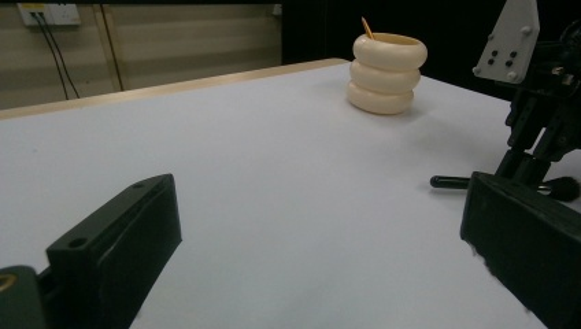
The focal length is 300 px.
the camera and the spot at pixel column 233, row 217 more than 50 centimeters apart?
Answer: No
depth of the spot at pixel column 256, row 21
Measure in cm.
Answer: Around 171.3 centimeters.
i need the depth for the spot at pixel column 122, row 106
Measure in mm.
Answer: It's 399 millimeters away.
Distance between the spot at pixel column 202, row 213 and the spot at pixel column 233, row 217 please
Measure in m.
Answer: My estimate is 0.026 meters.
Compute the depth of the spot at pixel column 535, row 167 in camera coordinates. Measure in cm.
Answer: That's 26.6 centimeters.
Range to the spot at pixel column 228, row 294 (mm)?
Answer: 185 millimeters.
